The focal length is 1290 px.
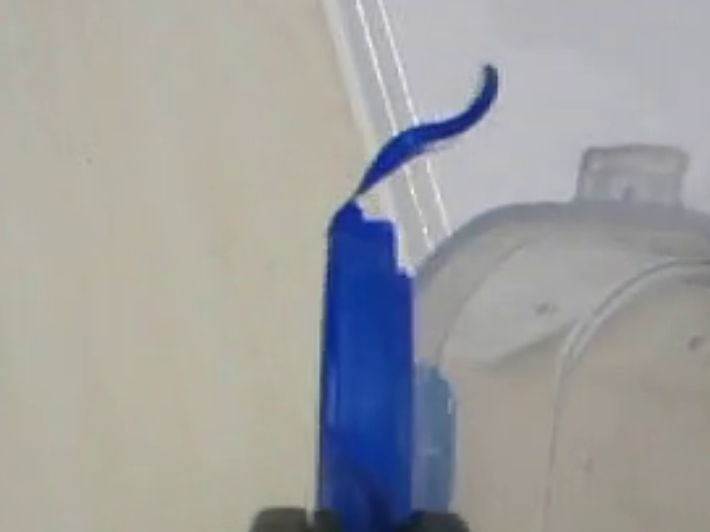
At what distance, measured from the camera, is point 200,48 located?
1.774 ft

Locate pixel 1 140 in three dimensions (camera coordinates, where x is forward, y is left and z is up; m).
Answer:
(0.671, 0.181, 0.064)

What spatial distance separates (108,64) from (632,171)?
0.31 m

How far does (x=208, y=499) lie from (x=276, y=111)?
0.15m

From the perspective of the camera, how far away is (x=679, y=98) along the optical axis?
35.8 cm

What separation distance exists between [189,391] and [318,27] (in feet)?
0.51

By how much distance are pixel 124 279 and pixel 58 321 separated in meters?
0.06

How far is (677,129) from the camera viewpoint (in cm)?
35.8

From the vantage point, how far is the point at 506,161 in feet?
1.33

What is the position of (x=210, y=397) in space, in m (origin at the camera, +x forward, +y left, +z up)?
(0.511, 0.057, -0.052)

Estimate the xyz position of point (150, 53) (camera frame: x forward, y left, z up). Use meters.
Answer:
(0.571, 0.089, 0.092)

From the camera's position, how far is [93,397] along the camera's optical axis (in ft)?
1.91

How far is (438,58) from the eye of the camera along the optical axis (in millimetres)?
432

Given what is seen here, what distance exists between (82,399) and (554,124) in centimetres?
28.7

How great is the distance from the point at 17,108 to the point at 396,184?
294 millimetres

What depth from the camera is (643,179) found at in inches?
14.26

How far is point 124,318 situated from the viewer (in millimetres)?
566

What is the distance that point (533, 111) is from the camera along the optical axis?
39.8 cm
